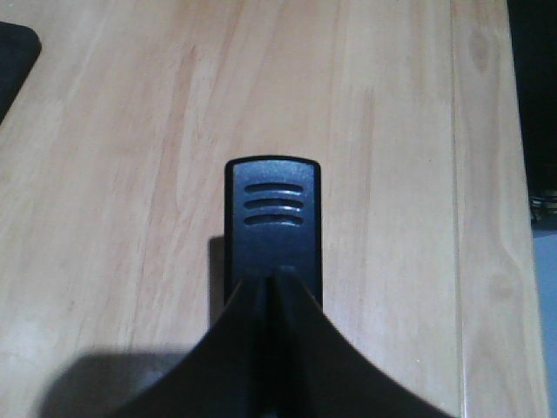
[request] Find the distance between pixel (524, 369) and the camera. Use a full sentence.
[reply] Pixel (524, 369) has a depth from the camera of 19.4 cm.
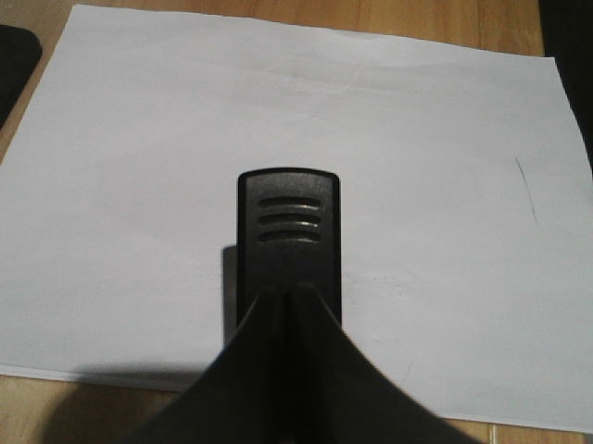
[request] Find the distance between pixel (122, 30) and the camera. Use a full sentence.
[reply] Pixel (122, 30) has a depth from the camera of 28.0 cm.
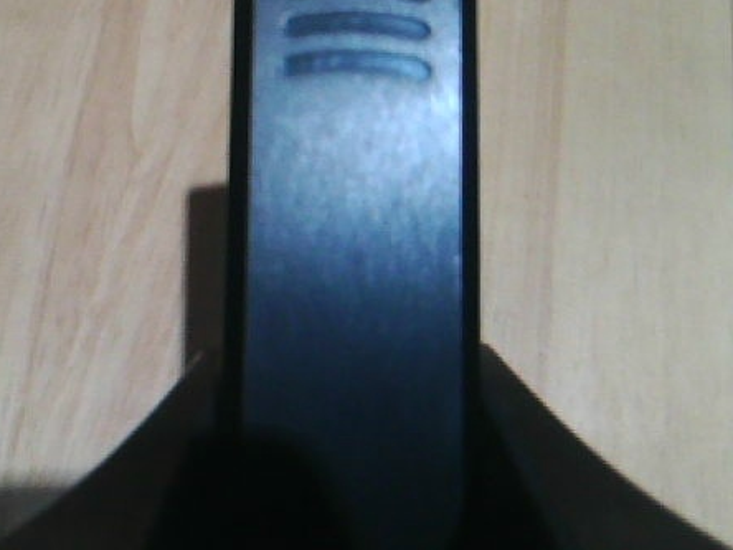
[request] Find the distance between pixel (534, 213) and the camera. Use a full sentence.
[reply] Pixel (534, 213) has a depth from the camera of 18.9 cm.
